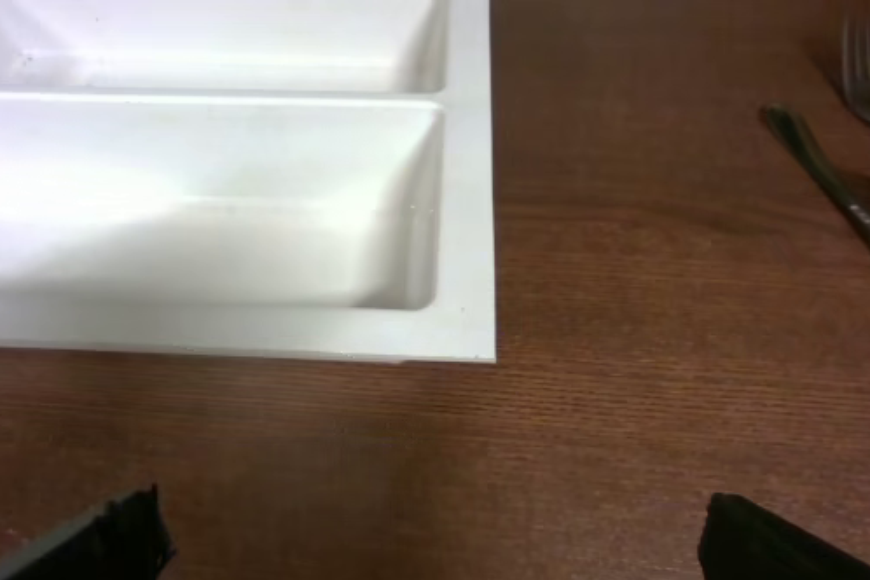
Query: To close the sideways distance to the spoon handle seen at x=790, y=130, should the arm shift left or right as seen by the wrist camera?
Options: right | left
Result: right
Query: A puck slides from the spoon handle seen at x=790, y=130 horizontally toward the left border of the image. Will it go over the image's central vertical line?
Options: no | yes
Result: yes
